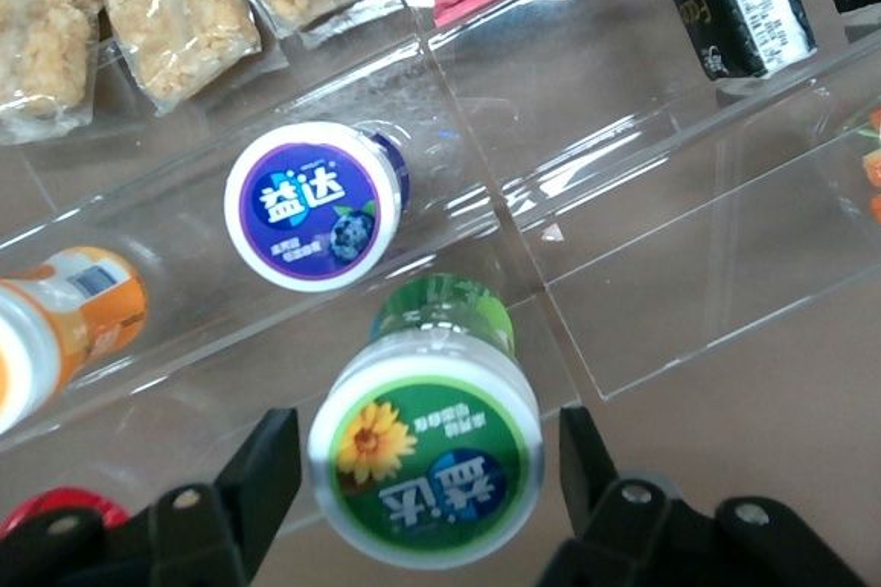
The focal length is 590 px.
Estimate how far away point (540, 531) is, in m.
0.391
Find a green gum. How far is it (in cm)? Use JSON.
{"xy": [426, 447], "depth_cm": 13.1}
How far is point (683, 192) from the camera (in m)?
0.357
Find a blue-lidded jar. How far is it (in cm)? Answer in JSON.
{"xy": [316, 205], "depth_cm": 18.6}
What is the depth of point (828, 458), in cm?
38.4
